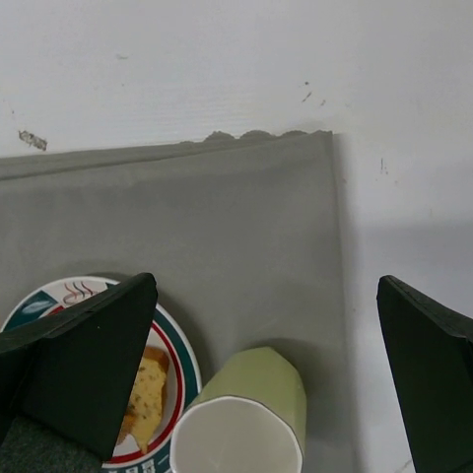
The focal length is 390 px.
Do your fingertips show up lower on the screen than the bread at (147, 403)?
No
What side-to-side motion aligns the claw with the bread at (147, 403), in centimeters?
Left 10.6 cm
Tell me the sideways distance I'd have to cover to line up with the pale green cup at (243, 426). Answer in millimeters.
Left 16 mm
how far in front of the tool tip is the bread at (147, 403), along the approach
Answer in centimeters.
1.7 cm
